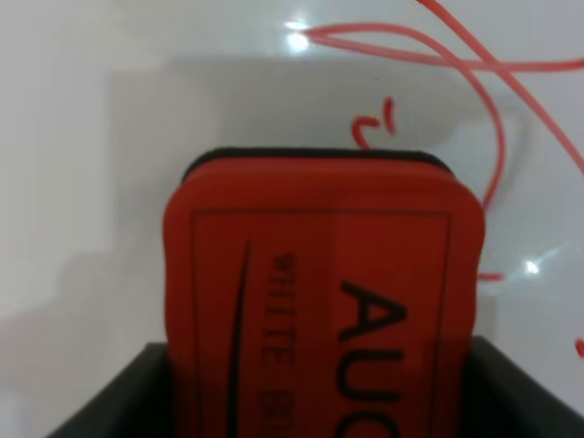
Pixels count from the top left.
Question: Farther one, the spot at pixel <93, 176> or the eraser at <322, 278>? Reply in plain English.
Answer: Of the two, the spot at pixel <93, 176> and the eraser at <322, 278>, the farther is the spot at pixel <93, 176>.

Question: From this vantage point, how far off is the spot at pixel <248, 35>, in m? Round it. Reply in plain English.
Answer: The spot at pixel <248, 35> lies at roughly 0.18 metres from the camera.

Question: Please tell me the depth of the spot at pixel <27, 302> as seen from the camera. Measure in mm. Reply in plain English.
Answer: The spot at pixel <27, 302> lies at roughly 194 millimetres from the camera.

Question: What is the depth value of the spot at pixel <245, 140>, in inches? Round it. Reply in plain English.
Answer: The z-distance from the camera to the spot at pixel <245, 140> is 7 inches.

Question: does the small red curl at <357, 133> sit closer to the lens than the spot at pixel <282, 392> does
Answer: no

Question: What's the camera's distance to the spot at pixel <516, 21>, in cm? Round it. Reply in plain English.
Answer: The estimated depth of the spot at pixel <516, 21> from the camera is 18 centimetres.

